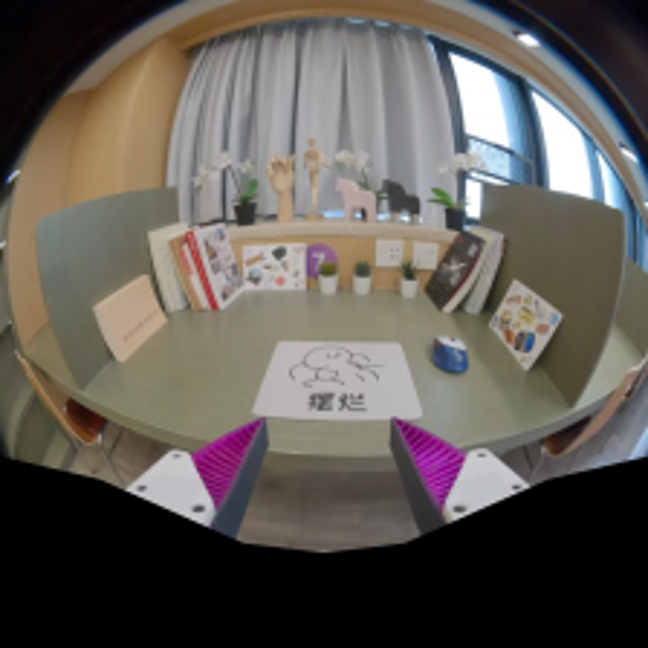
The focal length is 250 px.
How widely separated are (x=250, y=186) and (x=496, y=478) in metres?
0.95

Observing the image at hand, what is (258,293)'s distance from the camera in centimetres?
79.1

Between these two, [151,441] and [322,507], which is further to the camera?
[151,441]

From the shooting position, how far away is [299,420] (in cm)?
34.8

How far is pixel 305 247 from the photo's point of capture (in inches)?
30.20

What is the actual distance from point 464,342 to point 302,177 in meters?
0.90

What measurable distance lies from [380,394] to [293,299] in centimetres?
43.7

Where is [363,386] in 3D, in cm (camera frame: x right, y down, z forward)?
(6.4, 10.5, 40.9)

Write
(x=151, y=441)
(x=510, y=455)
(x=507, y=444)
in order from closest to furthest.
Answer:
(x=507, y=444) → (x=510, y=455) → (x=151, y=441)

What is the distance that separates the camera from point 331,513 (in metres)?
0.80

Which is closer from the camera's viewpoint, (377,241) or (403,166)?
(377,241)

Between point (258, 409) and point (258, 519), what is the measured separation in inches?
30.70

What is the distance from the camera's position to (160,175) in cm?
87.7

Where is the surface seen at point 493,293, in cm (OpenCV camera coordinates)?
(50.5, -8.9, 63.3)

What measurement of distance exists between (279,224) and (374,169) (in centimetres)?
53.3

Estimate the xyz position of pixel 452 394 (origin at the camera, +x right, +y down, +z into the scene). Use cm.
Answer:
(21.6, 12.1, 37.7)

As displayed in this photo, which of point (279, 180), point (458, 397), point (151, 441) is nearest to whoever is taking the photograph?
point (458, 397)

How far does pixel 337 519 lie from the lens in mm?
770

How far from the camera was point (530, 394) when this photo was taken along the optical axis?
1.124 ft

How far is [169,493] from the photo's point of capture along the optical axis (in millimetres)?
63

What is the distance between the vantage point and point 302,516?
2.567 feet

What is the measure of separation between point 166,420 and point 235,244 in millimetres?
615

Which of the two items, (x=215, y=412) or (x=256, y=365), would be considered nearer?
(x=215, y=412)
